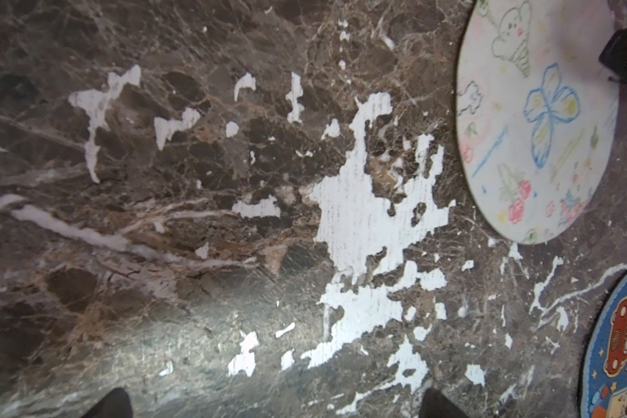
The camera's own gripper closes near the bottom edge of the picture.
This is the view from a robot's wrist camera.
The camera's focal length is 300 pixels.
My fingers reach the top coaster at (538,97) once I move 179 millimeters to the right, 74 millimeters up and 156 millimeters forward.
